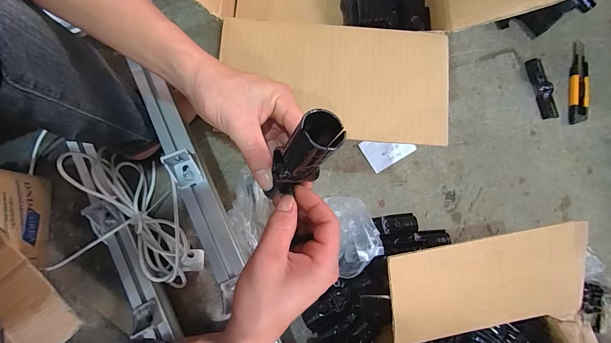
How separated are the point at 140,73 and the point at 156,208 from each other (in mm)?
246

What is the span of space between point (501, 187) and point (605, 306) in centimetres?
26.5

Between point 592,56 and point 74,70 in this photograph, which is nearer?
point 74,70

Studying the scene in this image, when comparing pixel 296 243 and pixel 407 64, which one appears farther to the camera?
pixel 407 64

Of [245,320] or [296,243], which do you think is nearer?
[245,320]

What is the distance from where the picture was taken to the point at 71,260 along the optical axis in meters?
0.540

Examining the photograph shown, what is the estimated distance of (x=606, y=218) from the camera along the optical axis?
605 mm

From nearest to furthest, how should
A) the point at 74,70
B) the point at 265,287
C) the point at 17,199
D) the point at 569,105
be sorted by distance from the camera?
the point at 265,287 < the point at 74,70 < the point at 17,199 < the point at 569,105

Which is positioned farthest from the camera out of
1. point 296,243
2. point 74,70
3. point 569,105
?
point 569,105

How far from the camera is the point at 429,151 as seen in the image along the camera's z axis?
62.3 cm

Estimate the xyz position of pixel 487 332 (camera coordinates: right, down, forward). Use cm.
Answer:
(27.9, 24.7, 47.9)

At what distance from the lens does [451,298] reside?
40.2 centimetres

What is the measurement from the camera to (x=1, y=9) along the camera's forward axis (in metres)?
0.231

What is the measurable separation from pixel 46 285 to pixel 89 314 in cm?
13.5

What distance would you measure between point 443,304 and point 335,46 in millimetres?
348

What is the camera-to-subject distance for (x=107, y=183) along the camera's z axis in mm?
534

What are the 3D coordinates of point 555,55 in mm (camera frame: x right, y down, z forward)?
(533, -248, 668)

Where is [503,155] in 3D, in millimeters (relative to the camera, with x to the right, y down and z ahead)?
(394, -31, 625)

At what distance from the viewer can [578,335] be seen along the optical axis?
0.445 metres

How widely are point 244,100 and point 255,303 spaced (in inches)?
6.44

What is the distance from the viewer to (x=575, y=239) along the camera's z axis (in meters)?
0.400

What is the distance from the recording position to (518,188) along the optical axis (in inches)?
23.96

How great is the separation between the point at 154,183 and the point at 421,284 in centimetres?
49.2
